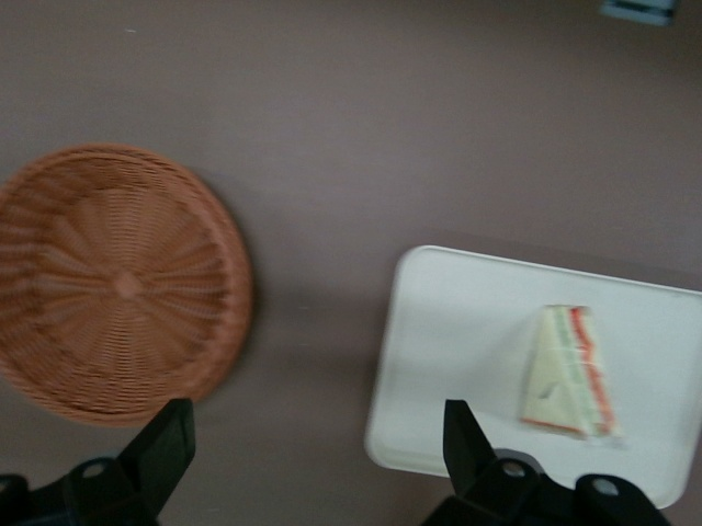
Question: From where this photo was taken, how far away is the tray at column 438, row 362 in millimeters? Tell me briefly.
Answer: 490 millimetres from the camera.

Question: Distance of the spot at pixel column 116, row 328 from camera < 200 millimetres?
Answer: no

Question: Work out how far the tray at column 438, row 362 is from the spot at pixel column 116, row 328. In millimeters, please. Tell me briefly.
Answer: Straight line: 366 millimetres.

Question: I'd like to know the distance between the spot at pixel column 381, row 80 and the spot at pixel column 657, row 487. In millimeters, please. Tell me briefly.
Answer: ~570 millimetres

